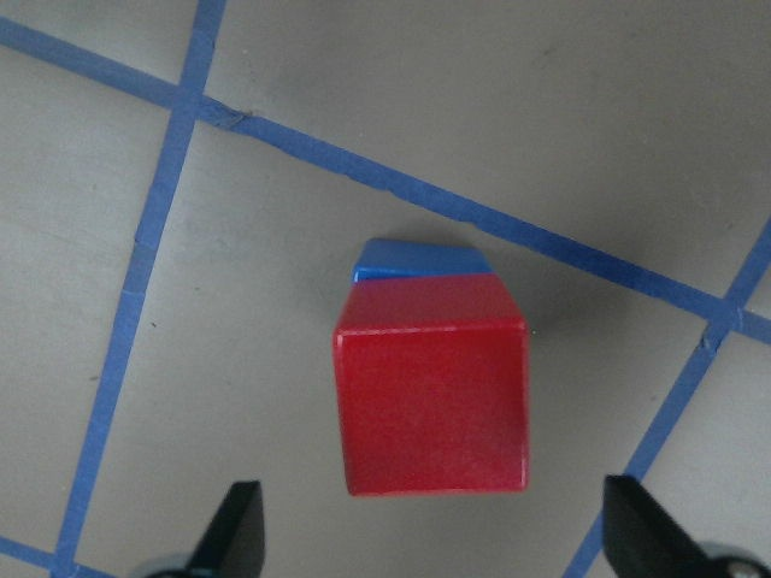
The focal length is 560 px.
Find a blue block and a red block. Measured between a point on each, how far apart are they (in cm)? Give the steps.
Blue block: pixel (387, 259), depth ≈ 20.0 cm
Red block: pixel (429, 349), depth ≈ 14.2 cm
Difference across the image ≈ 2.8 cm
Depth difference = 20.0 - 14.2 = 5.8 cm
Straight-line distance = √(difference across the image² + depth difference²) = √(2.8² + 5.8²) = 6.4 cm
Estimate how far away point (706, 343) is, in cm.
23.8
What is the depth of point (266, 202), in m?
0.230
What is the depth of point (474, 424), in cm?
14.5
